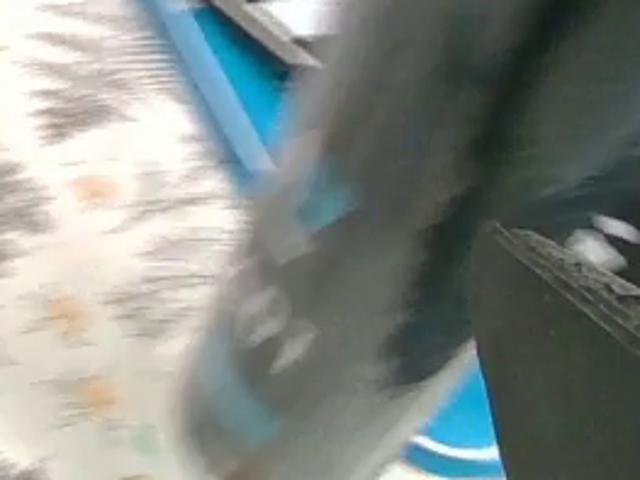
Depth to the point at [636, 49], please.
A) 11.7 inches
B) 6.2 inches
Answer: B
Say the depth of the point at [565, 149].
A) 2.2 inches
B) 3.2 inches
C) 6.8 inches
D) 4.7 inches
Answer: C
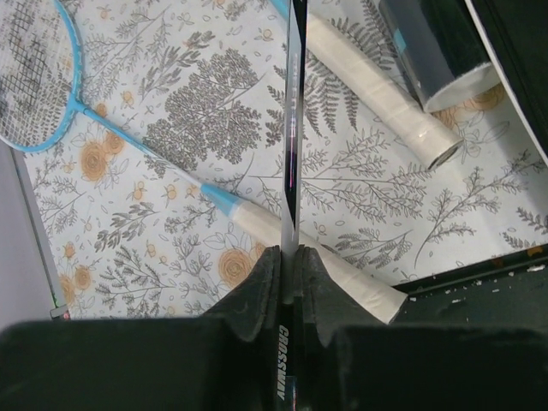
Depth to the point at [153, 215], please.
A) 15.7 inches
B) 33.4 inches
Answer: A
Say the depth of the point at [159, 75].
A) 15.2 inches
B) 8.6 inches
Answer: A
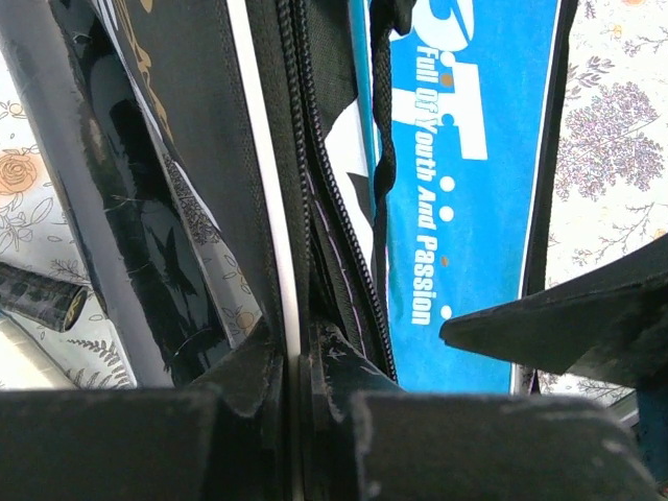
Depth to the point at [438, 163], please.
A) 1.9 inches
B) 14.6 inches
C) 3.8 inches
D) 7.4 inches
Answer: B
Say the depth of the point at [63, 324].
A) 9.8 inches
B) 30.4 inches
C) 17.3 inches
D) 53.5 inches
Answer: A
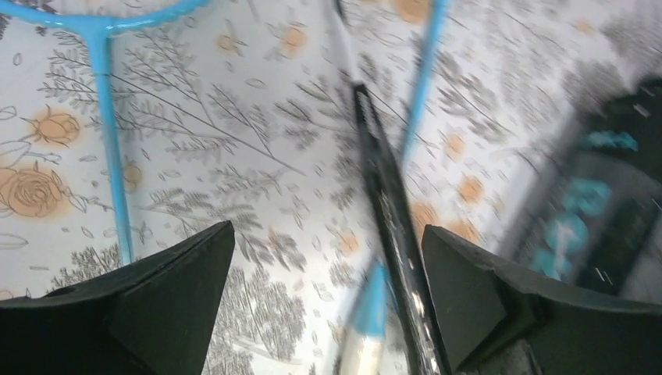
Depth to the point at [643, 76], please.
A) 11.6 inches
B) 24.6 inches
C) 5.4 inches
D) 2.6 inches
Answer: A
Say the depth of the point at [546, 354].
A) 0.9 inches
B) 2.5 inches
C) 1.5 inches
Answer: B
